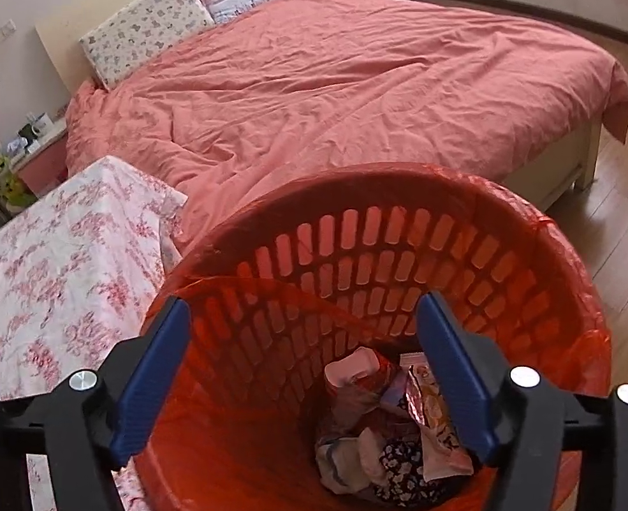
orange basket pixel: (x=528, y=231)
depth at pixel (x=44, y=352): 249mm
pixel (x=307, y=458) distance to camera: 376mm
